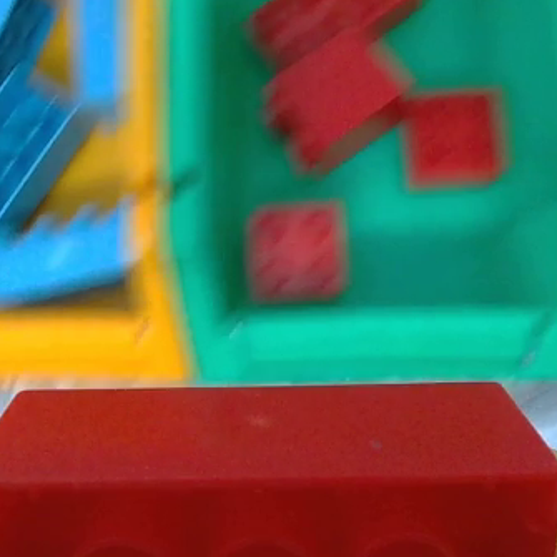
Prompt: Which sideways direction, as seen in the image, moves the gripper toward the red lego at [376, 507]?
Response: right

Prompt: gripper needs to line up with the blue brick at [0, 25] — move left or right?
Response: left

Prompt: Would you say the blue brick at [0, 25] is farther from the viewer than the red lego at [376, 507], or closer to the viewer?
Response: farther

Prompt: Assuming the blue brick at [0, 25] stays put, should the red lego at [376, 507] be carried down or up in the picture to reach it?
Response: up

